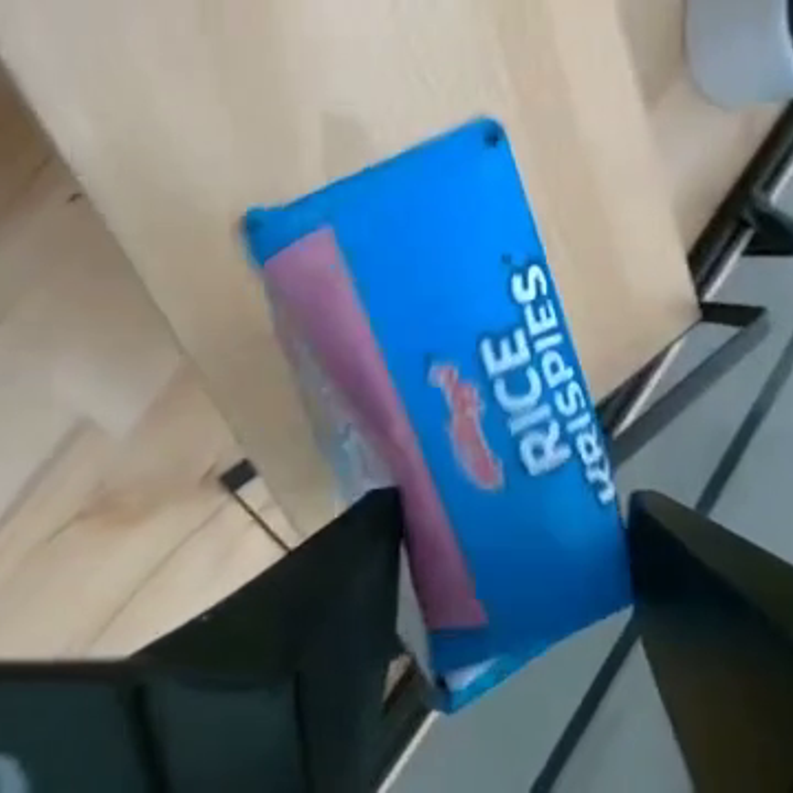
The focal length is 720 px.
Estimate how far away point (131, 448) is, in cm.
33.8
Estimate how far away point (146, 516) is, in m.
0.347
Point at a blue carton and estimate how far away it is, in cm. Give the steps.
Location: (441, 397)
Endpoints: (366, 168), (554, 641)
Size in the image = √((554 - 366)² + (641 - 168)²) = 509 px
True size ≈ 6.9 cm
Depth = focal length · true size / size in the image = 720 · 6.9 / 509 = 9.8 cm
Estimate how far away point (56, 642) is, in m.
0.332
